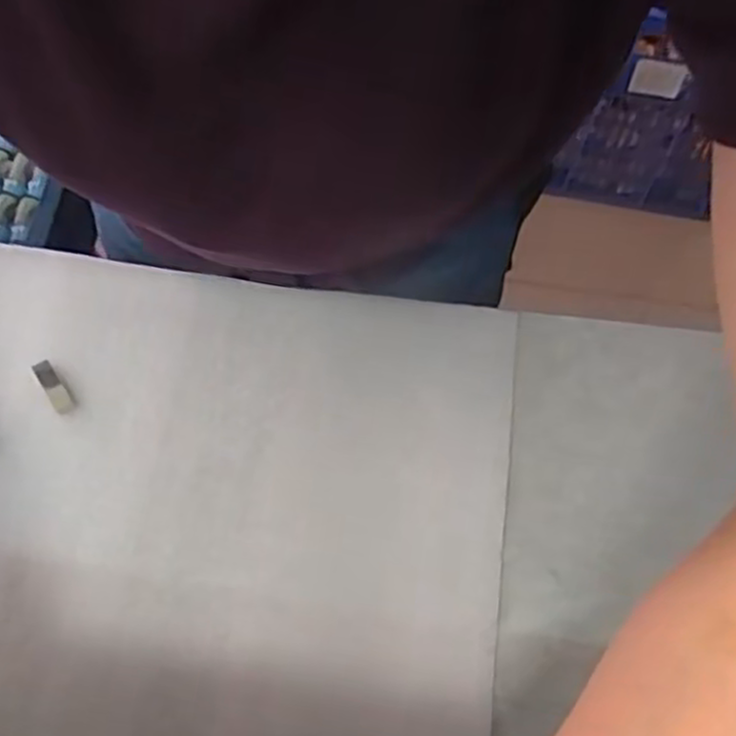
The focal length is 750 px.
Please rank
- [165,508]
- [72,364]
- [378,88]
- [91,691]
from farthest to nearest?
[72,364] > [165,508] > [91,691] > [378,88]

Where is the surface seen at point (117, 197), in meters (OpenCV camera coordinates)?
(-0.096, -0.064, 0.288)

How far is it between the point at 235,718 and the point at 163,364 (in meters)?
0.223

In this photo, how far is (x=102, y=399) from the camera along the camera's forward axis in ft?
1.507

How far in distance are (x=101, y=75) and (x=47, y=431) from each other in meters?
0.266

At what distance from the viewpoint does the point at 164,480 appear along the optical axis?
0.434 meters

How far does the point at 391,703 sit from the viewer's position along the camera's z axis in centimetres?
37.2

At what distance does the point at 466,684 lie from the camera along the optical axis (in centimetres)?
37.8

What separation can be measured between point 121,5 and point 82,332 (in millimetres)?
294

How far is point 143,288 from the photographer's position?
503 mm

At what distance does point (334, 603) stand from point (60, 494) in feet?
0.567

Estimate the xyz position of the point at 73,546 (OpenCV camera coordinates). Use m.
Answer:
(-0.168, 0.102, 0.409)

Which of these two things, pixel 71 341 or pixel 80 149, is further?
pixel 71 341

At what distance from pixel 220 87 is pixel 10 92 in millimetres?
71

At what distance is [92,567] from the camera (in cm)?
40.4

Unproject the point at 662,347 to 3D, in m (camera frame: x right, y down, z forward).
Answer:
(0.184, -0.011, 0.494)

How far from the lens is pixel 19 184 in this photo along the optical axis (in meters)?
0.847

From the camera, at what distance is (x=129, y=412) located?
0.458m

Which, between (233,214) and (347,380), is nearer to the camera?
(233,214)

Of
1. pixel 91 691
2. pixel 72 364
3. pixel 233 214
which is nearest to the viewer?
pixel 233 214

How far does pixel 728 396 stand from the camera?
1.546 feet

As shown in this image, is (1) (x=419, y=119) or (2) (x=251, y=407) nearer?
(1) (x=419, y=119)

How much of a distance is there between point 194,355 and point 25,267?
0.448ft
